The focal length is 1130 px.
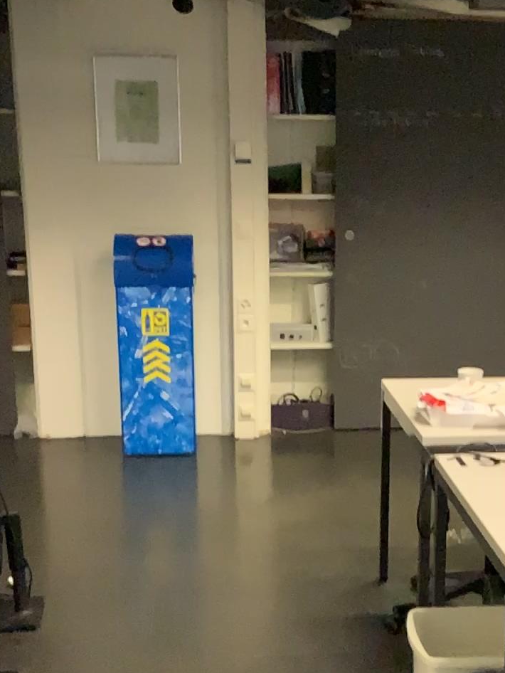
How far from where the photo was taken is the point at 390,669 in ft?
10.9

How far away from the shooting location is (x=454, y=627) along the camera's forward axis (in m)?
2.84

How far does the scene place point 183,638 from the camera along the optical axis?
3.57 meters

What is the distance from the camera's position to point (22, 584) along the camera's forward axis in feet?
11.6

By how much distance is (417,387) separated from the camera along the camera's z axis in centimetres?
367

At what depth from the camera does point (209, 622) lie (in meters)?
3.69
